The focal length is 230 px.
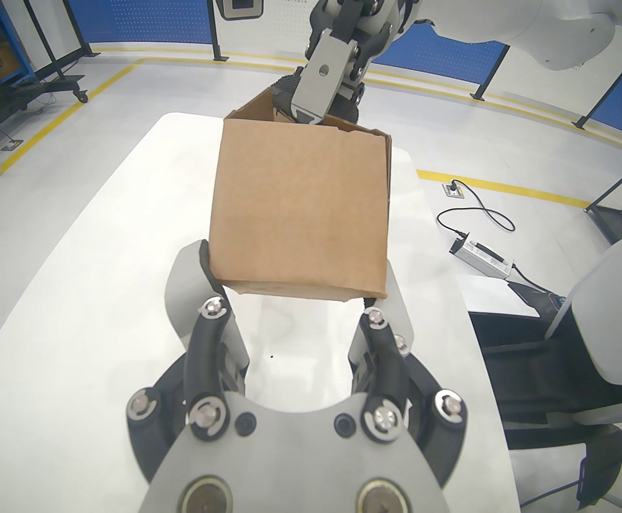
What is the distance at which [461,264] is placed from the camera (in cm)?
114.0

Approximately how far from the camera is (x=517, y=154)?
182.0 cm

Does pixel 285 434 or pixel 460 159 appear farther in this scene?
pixel 460 159

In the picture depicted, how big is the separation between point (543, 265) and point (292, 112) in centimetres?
171.3

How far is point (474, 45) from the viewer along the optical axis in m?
2.07

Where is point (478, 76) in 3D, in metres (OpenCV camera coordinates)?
(1.954, -1.980, 2.306)

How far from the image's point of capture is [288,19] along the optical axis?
2046 millimetres

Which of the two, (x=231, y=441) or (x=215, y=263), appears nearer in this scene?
(x=231, y=441)

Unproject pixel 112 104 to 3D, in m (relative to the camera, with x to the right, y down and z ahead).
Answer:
(-1.470, -1.250, 1.734)

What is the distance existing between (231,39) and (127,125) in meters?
1.55

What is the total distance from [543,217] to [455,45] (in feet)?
6.47

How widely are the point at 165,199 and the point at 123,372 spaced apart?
267 millimetres

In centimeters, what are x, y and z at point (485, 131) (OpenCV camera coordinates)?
(169.3, -116.3, 198.1)

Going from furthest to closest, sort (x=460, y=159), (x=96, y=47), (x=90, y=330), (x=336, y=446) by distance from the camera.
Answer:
1. (x=96, y=47)
2. (x=460, y=159)
3. (x=90, y=330)
4. (x=336, y=446)

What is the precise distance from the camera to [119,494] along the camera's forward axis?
0.587 ft

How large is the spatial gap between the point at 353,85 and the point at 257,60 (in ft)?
9.97

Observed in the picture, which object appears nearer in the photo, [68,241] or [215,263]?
[215,263]

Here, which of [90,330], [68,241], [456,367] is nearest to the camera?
[90,330]

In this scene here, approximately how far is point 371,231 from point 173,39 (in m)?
3.42

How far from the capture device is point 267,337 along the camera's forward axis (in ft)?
0.91

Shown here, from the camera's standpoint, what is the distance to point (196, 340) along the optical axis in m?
0.08

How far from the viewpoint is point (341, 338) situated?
0.29 meters

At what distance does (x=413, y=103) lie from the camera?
2.17 m
